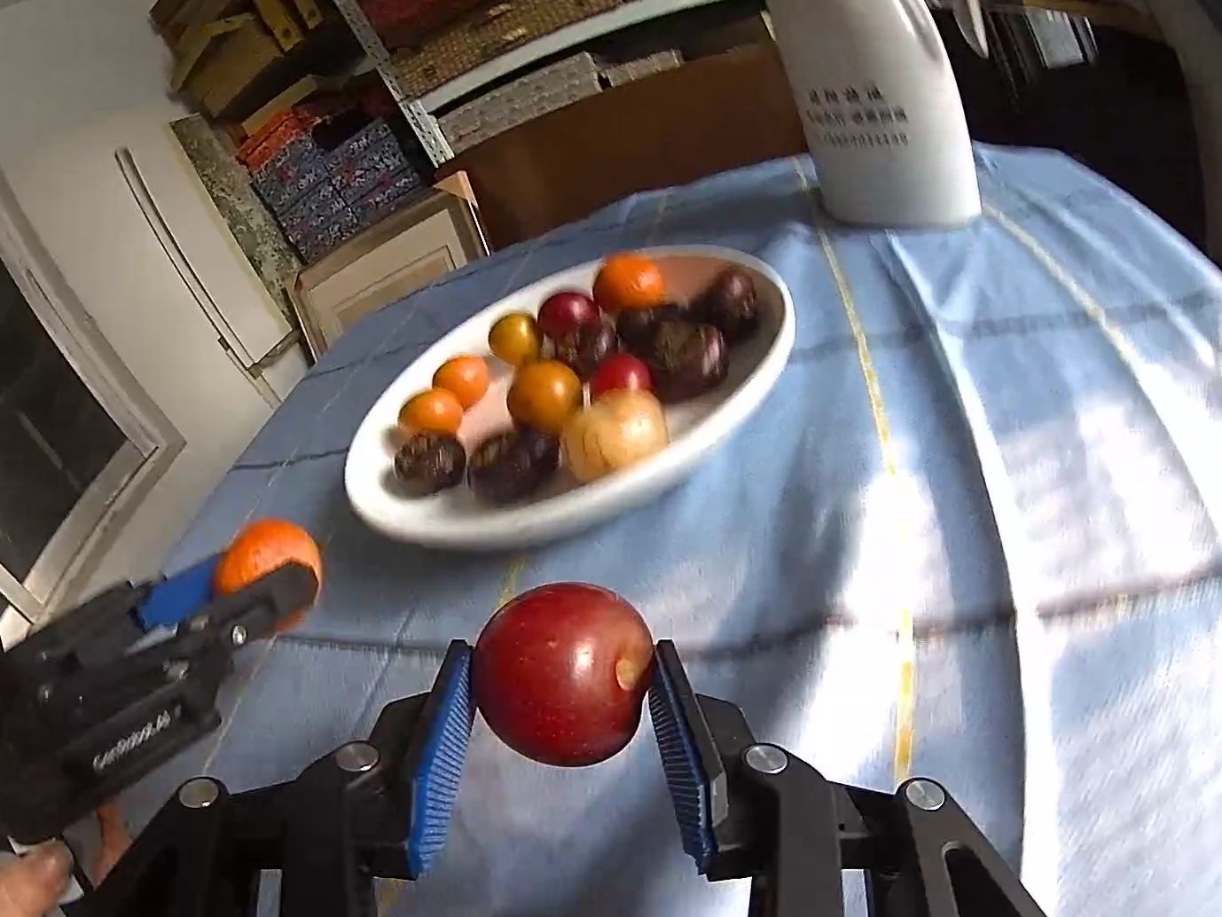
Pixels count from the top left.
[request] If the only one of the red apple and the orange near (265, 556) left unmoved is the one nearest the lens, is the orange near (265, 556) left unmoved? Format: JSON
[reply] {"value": "no"}
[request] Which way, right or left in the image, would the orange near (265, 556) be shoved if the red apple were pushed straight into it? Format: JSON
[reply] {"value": "left"}
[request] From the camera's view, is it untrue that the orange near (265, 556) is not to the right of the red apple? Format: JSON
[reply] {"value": "no"}
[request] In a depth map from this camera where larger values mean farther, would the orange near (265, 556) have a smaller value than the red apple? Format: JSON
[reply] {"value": "no"}
